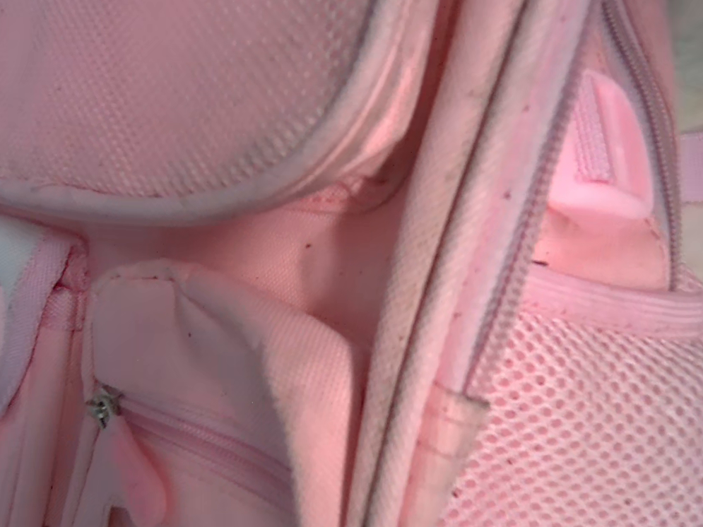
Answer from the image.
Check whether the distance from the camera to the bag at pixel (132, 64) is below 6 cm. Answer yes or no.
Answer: No.
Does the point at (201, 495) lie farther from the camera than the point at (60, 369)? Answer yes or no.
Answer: No.
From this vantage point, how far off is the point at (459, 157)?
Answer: 7.3 cm.
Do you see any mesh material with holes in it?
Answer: Yes, there is mesh material at the lower right.
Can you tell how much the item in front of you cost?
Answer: No, I can't tell its price.
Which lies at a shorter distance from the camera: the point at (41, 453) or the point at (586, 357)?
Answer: The point at (586, 357).
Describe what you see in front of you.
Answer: I see a close view of a pink fabric bag with several compartments and zippers. There is a zipped pocket with a pink pull at the lower left and a mesh pocket at the lower right. The fabric has some small dark specks and looks a bit dirty along the edges.
